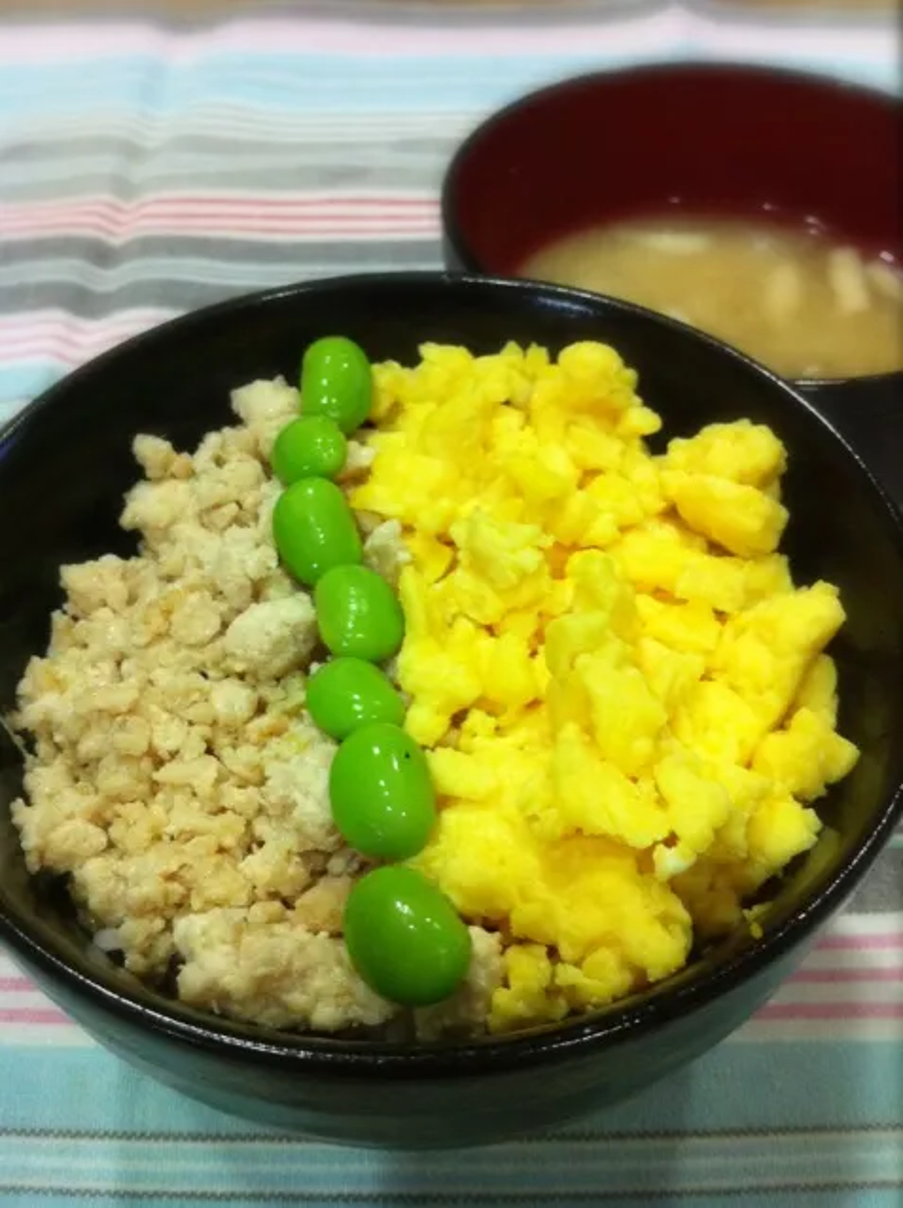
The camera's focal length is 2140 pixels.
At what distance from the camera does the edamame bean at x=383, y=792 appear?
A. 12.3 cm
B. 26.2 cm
B
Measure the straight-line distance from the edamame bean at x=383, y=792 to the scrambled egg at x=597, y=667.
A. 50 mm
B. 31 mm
B
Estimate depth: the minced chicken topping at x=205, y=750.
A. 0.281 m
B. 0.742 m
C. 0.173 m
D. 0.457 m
A
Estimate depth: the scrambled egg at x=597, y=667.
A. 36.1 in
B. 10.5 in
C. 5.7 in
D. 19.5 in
B
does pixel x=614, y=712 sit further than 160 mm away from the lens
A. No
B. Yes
B
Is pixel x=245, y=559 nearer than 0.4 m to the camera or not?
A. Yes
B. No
A
